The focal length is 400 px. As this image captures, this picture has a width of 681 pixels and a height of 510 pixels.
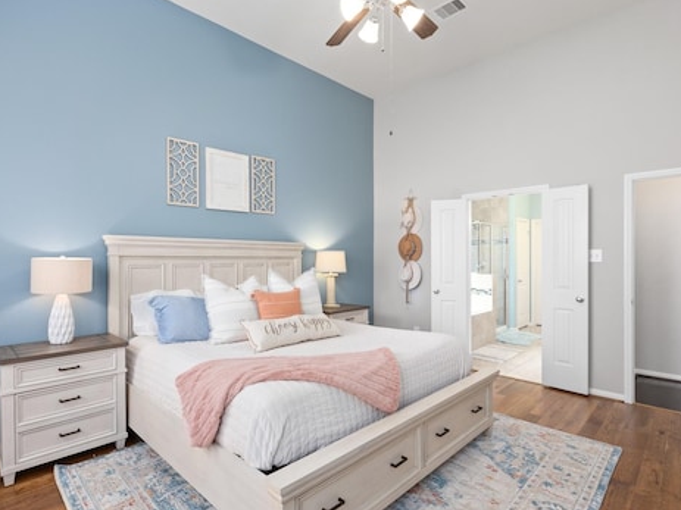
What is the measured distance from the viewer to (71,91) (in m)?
2.78

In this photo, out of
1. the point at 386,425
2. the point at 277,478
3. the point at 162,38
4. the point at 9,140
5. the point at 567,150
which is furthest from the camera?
the point at 567,150

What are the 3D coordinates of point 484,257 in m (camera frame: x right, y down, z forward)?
(2.43, 0.06, 6.99)

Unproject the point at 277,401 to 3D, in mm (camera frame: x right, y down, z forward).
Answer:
(-269, 614, 1634)

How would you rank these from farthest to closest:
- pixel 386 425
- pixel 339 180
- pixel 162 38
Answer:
1. pixel 339 180
2. pixel 162 38
3. pixel 386 425

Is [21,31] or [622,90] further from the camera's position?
[622,90]

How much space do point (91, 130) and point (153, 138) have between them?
469 millimetres

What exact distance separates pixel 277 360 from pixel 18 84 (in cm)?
252

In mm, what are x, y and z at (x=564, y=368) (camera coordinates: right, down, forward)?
(2138, 1097, 3981)

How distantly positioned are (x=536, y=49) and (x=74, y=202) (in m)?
4.49

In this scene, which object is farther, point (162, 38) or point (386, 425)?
point (162, 38)

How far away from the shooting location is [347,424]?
6.11 feet

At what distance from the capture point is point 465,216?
15.5ft

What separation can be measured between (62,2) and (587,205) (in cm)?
462

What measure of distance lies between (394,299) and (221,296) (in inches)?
117

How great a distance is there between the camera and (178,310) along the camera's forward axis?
2686 millimetres

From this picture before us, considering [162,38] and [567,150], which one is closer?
[162,38]

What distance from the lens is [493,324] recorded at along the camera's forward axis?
615 cm

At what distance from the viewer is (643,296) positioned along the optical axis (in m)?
4.56

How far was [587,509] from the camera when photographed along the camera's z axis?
2.08m

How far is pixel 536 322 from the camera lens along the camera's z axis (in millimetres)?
7632

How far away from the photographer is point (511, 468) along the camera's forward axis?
2.45 metres

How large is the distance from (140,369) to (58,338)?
22.5 inches
